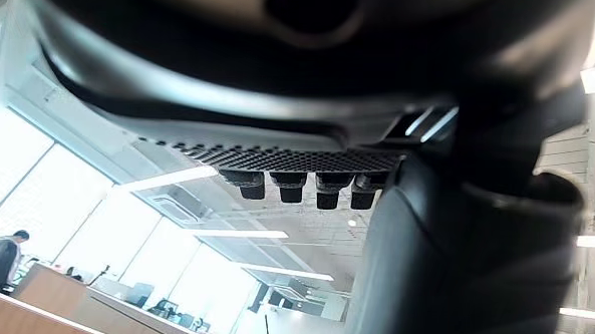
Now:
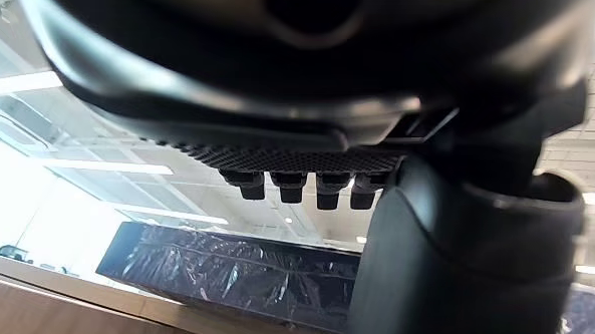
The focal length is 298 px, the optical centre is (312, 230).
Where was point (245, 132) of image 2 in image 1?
on the gripper
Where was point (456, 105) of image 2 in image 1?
on the gripper
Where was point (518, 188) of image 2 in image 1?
on the gripper
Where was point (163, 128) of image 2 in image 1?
on the gripper
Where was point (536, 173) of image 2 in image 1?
on the gripper
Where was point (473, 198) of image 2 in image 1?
on the gripper
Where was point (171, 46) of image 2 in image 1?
on the gripper
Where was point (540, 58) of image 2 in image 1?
on the gripper
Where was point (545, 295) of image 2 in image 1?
on the gripper
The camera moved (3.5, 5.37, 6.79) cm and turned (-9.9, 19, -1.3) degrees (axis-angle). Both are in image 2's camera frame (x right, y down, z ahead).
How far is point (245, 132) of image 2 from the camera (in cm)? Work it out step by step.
Same point in image 1: it moves with the camera, so can't triangulate
Depth: about 5.7 cm
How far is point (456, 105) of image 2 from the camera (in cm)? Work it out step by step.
Same point in image 1: it moves with the camera, so can't triangulate
Depth: about 4.7 cm
